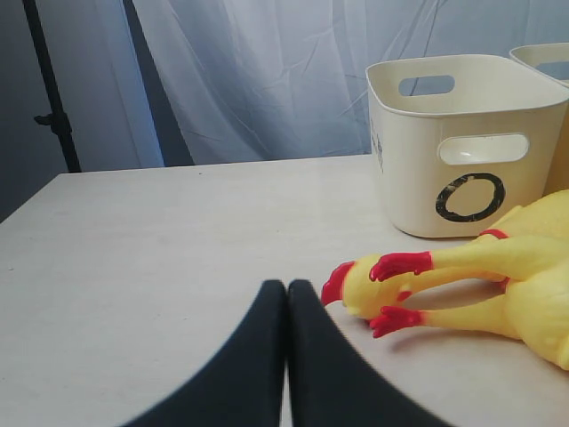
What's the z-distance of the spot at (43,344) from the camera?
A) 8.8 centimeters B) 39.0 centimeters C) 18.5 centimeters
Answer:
B) 39.0 centimeters
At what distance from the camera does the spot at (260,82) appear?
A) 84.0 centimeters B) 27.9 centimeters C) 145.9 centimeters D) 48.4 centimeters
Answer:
A) 84.0 centimeters
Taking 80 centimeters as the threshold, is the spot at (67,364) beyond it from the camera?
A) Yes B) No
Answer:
B) No
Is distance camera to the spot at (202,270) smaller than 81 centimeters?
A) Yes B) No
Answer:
A) Yes
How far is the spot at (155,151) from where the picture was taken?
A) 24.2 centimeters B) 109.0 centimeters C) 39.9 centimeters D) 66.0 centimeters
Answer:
B) 109.0 centimeters
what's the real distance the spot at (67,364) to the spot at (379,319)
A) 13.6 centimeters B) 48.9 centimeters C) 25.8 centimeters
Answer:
C) 25.8 centimeters
